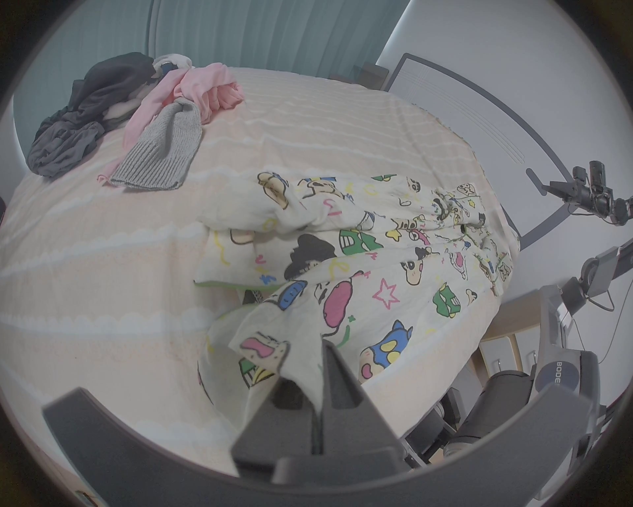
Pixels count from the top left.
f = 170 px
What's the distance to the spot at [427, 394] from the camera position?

121 millimetres.

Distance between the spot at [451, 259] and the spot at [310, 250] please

186 millimetres.

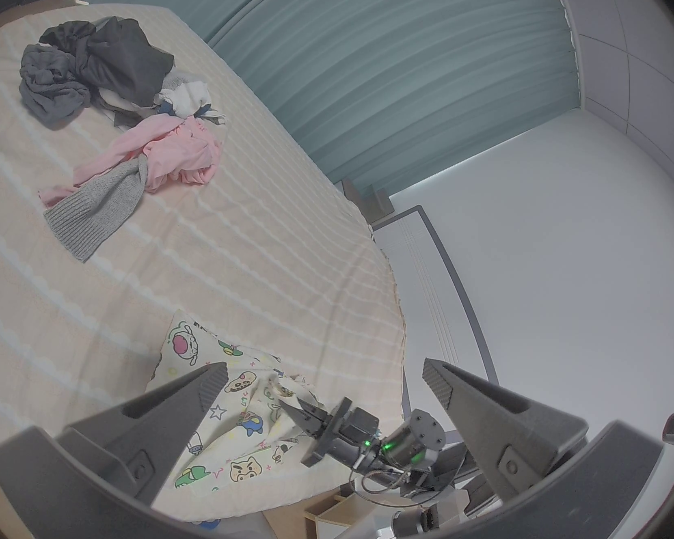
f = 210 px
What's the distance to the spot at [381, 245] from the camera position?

1544 millimetres.

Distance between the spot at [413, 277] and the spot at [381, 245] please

387 millimetres.

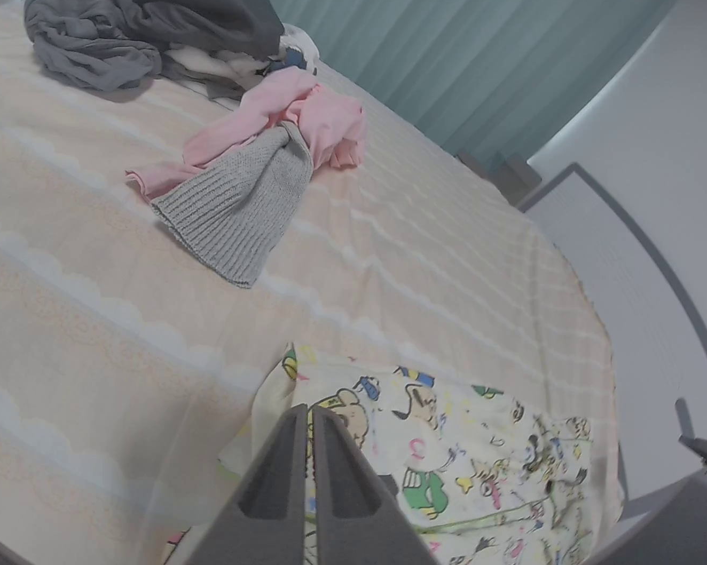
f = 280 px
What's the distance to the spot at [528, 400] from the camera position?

384 millimetres.

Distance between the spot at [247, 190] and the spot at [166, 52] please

268 millimetres.

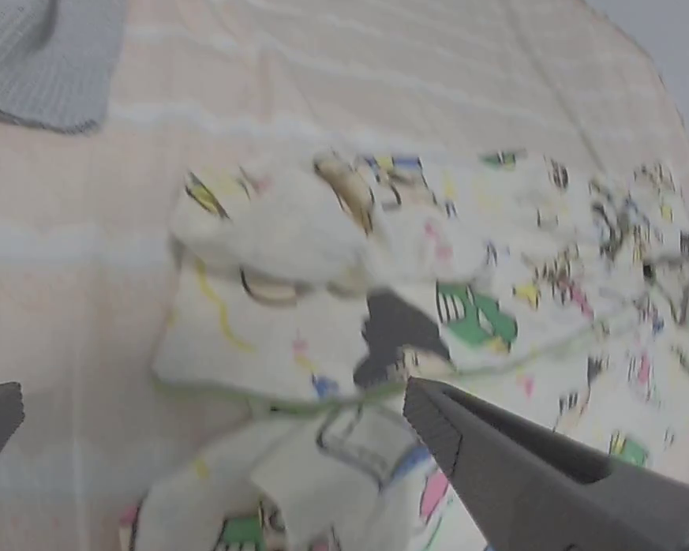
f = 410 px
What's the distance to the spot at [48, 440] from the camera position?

98 millimetres.

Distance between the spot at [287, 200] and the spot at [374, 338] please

64 millimetres.

